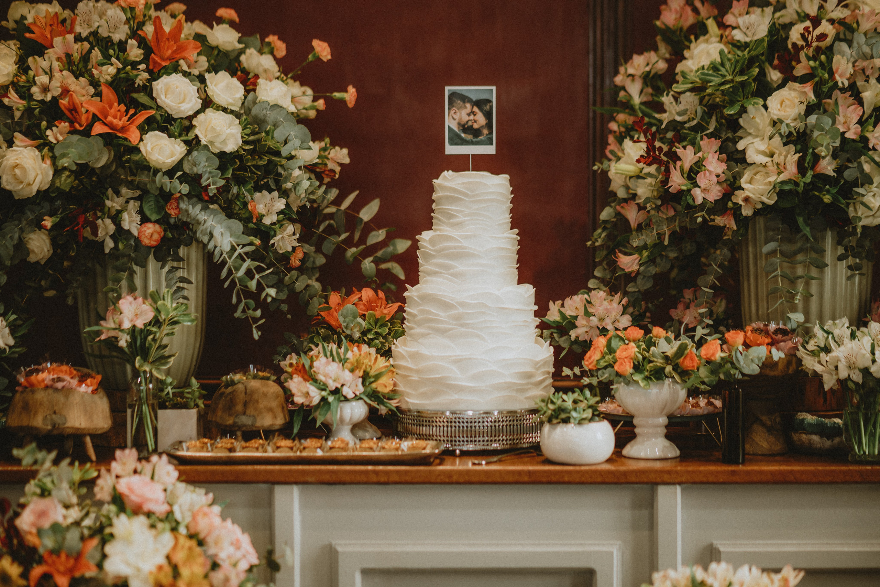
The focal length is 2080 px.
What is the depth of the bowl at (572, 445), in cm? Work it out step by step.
Endpoints: (540, 445), (614, 441)
Physical size: about 11.4 cm
Size in pixels = sqrt((614 - 540)^2 + (445 - 441)^2) = 74 px
Depth = focal length * physical size / size in pixels = 2080 * 11.4 / 74 = 320.4 cm
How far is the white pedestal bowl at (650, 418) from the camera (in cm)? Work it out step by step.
Endpoints: (652, 382), (652, 459)
Physical size: about 13.2 cm
Size in pixels = 459 - 382 = 77 px
Depth = focal length * physical size / size in pixels = 2080 * 13.2 / 77 = 356.6 cm
